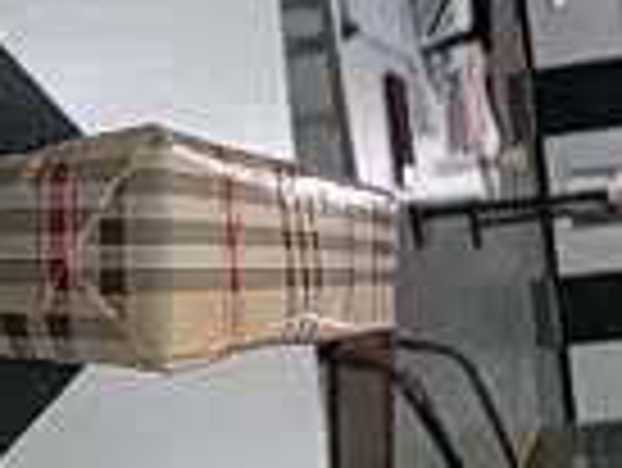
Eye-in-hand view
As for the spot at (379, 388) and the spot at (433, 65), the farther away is the spot at (379, 388).
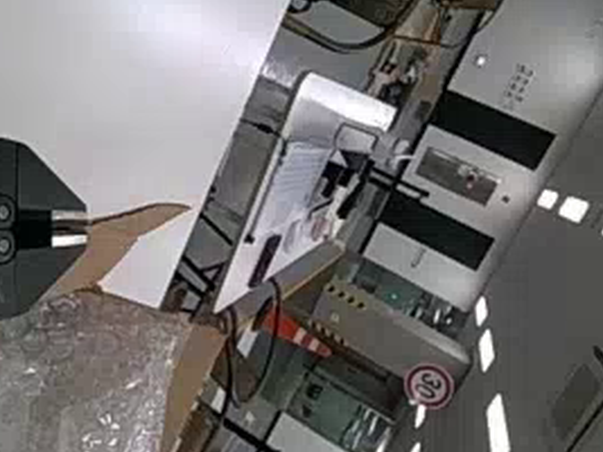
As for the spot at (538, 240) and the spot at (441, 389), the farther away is the spot at (538, 240).
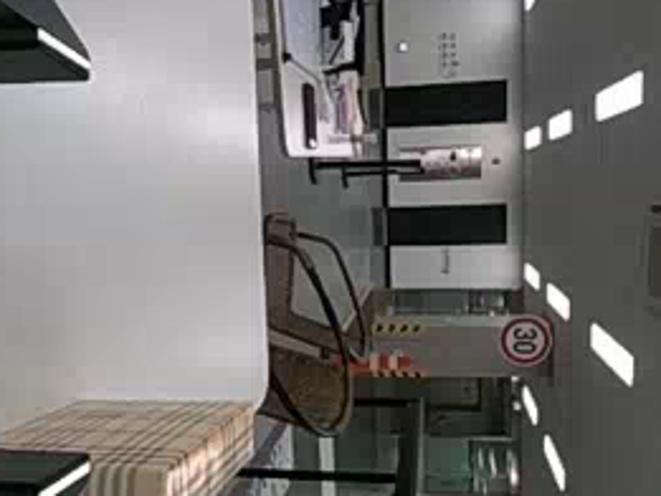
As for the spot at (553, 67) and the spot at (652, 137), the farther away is the spot at (553, 67).
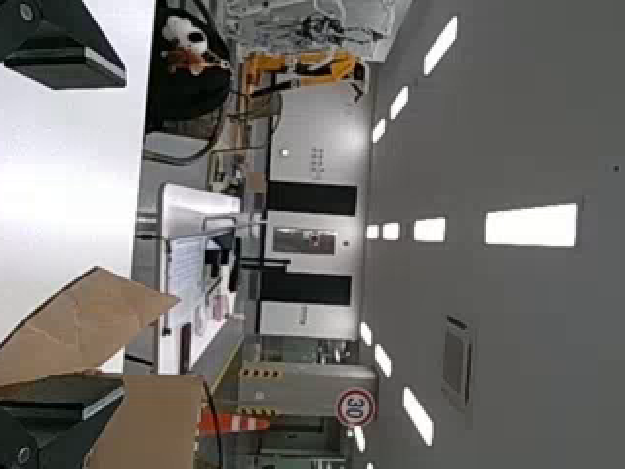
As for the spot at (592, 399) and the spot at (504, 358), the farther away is the spot at (504, 358).
